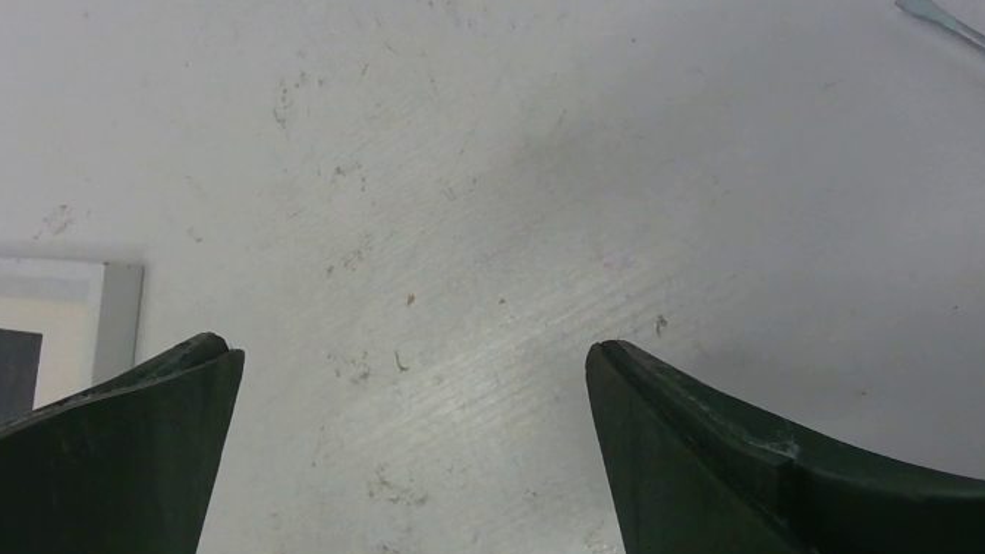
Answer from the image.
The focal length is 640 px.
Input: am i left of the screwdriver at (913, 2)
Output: Yes
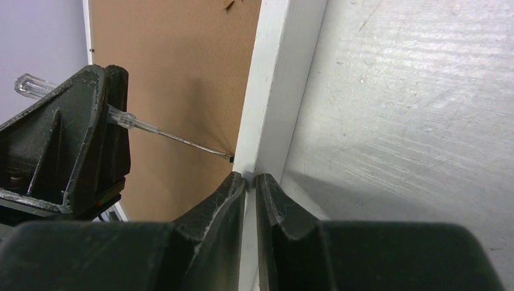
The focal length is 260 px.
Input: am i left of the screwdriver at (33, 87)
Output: No
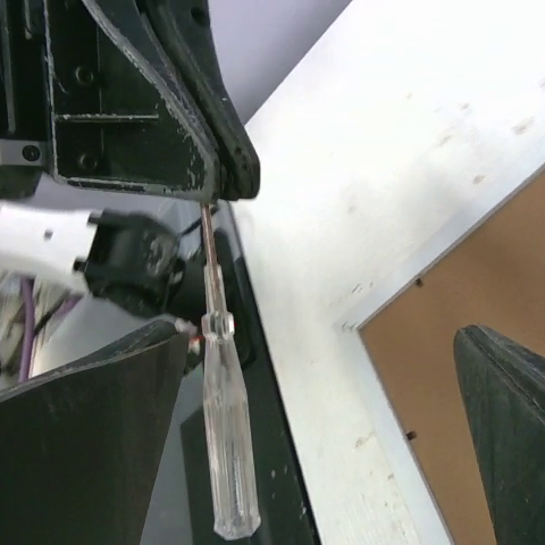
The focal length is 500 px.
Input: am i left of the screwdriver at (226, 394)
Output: No
